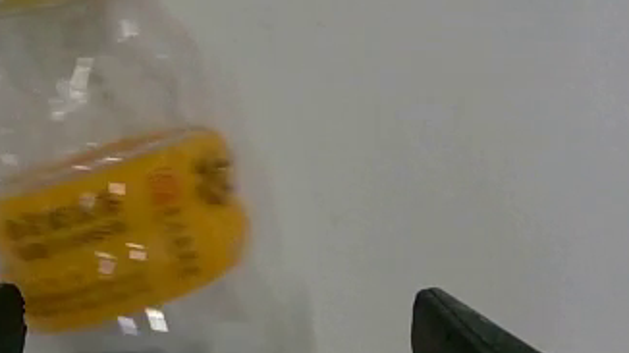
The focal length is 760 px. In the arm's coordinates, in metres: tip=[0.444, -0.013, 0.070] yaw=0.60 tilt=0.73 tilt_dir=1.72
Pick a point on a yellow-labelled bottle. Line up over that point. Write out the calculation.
Yellow-labelled bottle: pixel (112, 232)
Spot straight below the gripper: (210, 300)
Gap right in the image: about -0.019 m
Gap up in the image: about 0.015 m
Image right, in the arm's axes = (cos(yaw), sin(yaw)) = (cos(0.60), sin(0.60)) = (0.825, 0.565)
Image up, in the arm's axes = (-sin(yaw), cos(yaw)) = (-0.565, 0.825)
Move = gap right * image right + gap up * image up = -0.019 * (0.825, 0.565) + 0.015 * (-0.565, 0.825) = (-0.024, 0.002) m
Goal = tip + move = (0.444, -0.013) + (-0.024, 0.002) = (0.420, -0.011) m
Length of the move = sqrt((-0.024)^2 + 0.002^2) = 0.024 m
Already lined up (within 0.02 m)? 0.024 >= 0.02, so no
